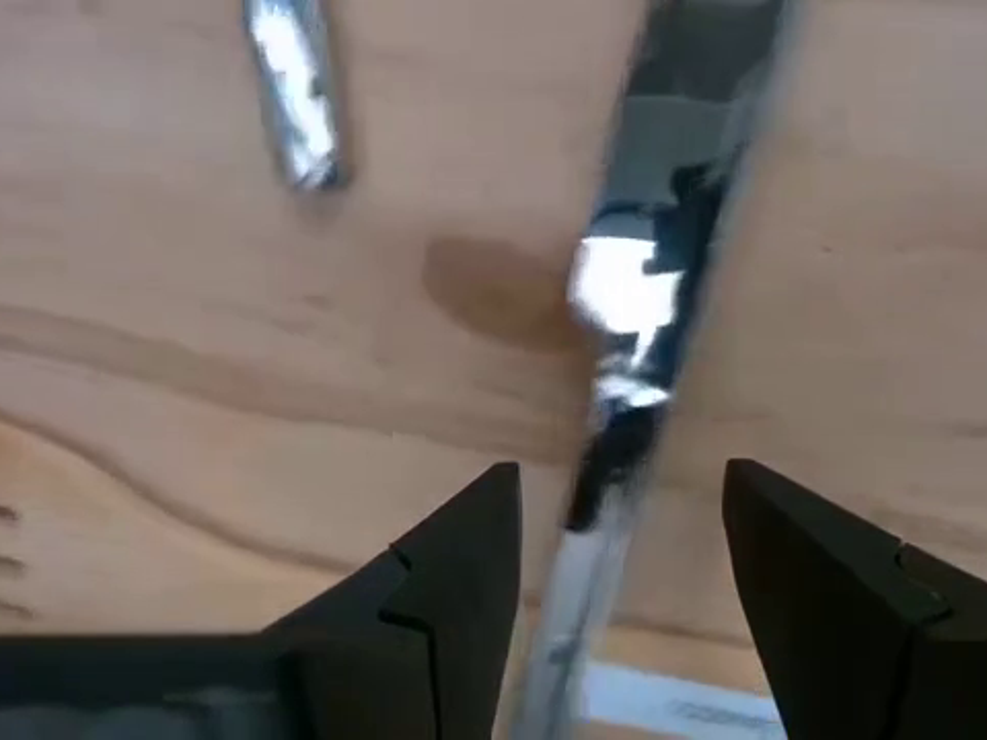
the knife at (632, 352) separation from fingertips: 0.022 metres
